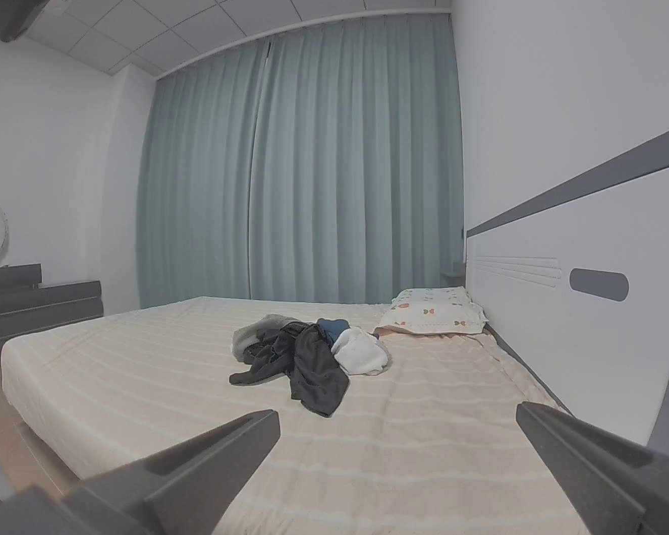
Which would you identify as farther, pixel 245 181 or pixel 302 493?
pixel 245 181

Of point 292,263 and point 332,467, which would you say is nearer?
point 332,467

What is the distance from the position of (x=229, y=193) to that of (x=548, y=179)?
2341 mm

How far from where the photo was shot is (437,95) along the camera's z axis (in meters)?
1.72

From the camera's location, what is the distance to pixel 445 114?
1.71 m

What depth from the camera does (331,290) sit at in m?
2.02

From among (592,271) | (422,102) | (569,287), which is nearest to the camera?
(592,271)

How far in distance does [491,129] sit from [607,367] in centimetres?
102.0

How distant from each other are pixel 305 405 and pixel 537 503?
1.446 ft

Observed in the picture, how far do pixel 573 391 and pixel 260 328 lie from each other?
796mm

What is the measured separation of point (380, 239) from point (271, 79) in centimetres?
179.3

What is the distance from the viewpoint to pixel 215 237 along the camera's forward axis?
233.1 cm

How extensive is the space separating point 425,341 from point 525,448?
1.891 ft

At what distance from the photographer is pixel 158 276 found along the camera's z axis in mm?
2620

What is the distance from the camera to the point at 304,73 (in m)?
2.02

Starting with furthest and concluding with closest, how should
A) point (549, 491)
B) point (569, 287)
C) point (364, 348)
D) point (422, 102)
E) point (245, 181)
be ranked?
point (245, 181) > point (422, 102) > point (364, 348) > point (569, 287) > point (549, 491)

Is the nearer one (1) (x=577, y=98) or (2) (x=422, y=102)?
(1) (x=577, y=98)

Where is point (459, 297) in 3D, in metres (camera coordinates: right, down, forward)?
(0.612, 0.146, 1.187)

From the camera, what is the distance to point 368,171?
1901 millimetres

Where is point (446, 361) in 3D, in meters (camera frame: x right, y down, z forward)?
(0.312, 0.271, 0.670)

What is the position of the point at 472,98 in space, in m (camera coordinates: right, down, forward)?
(0.735, -0.980, 1.196)

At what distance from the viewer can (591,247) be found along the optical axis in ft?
0.94

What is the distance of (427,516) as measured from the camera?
0.715ft
